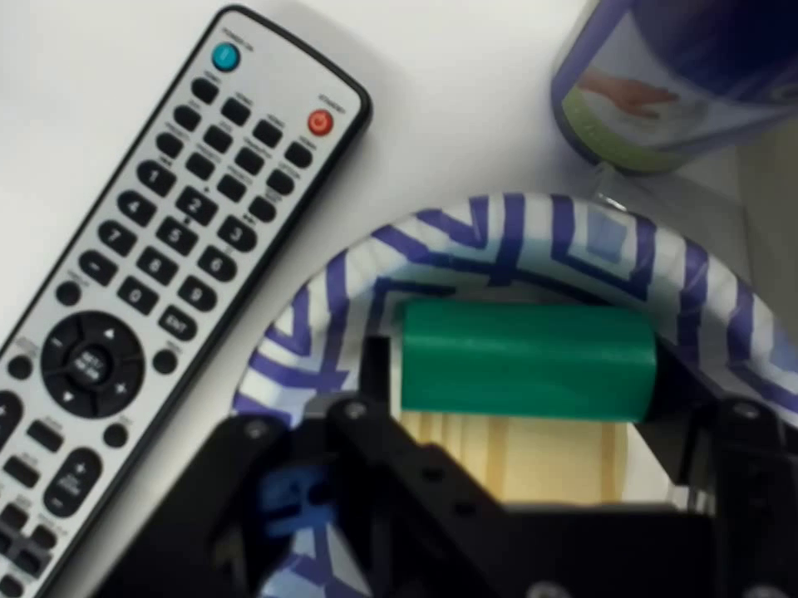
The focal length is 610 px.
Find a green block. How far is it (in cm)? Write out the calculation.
Location: (526, 358)
Opposite edges: (520, 417), (526, 304)
Span in pixels = √((526 - 520)² + (417 - 304)²) = 113 px
Physical span ≈ 2.8 cm
Depth = focal length × physical span / span in pixels = 610 × 2.8 / 113 = 15.1 cm
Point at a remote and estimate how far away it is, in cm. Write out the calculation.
Location: (130, 274)
Opposite edges: (40, 287), (185, 381)
Span in pixels = √((185 - 40)² + (381 - 287)²) = 173 px
Physical span ≈ 4.8 cm
Depth = focal length × physical span / span in pixels = 610 × 4.8 / 173 = 16.9 cm
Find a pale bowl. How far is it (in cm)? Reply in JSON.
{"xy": [689, 274], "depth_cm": 14.3}
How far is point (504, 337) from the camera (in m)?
0.15
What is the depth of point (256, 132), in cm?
16.5
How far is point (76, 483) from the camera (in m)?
0.17
